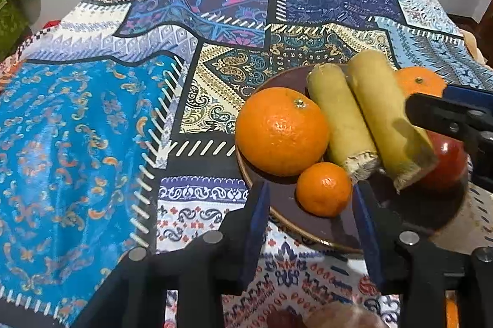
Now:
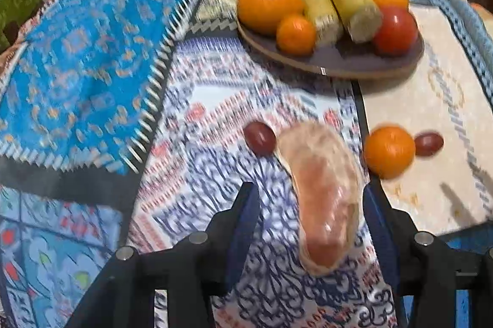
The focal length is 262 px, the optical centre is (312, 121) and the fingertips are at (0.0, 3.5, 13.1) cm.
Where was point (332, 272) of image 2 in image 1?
out of view
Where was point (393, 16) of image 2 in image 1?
[443, 144]
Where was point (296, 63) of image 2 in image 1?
[325, 234]
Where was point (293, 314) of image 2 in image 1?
out of view
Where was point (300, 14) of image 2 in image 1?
[327, 159]
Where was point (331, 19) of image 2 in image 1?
[369, 159]
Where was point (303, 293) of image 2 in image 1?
out of view
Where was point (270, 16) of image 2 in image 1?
[285, 161]
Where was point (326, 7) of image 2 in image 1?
[360, 138]
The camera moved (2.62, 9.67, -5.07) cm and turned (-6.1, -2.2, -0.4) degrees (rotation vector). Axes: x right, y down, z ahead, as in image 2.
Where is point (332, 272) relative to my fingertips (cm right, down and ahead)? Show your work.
Match in image 1: out of view, so can't triangulate
Depth by eye ≈ 13.9 cm
Right of the camera ≈ 1.2 cm
Down from the camera ≈ 9.1 cm
From the fingertips = (right, down, depth) - fingertips = (1.2, 9.1, 13.9) - (0.0, 3.5, 13.1) = (1.2, 5.6, 0.8) cm
Between the fingers? no
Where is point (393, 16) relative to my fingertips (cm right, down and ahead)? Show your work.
Match in image 1: (443, 144)
Lens distortion: too large to triangulate
Depth by eye ≈ 21.4 cm
Right of the camera ≈ 7.3 cm
Down from the camera ≈ -9.5 cm
From the fingertips = (right, down, depth) - fingertips = (7.3, -9.5, 21.4) - (0.0, 3.5, 13.1) = (7.3, -13.0, 8.3) cm
Between the fingers? no
